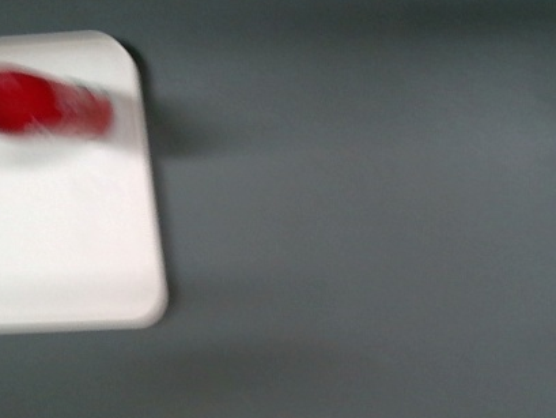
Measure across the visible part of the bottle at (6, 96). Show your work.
Real size ≈ 4.1 cm
Endpoints: (3, 132), (10, 69)
Apparent size = √((10 - 3)² + (132 - 69)²) = 63 px
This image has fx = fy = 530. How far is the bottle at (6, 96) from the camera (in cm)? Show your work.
Distance = focal length · real size / apparent size = 530 · 4.1 / 63 = 34.5 cm
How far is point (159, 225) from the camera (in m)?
0.491
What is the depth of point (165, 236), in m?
0.493
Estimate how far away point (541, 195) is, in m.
0.476
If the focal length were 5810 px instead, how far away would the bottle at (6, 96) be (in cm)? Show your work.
Distance = focal length · real size / apparent size = 5810 · 4.1 / 63 = 378.1 cm
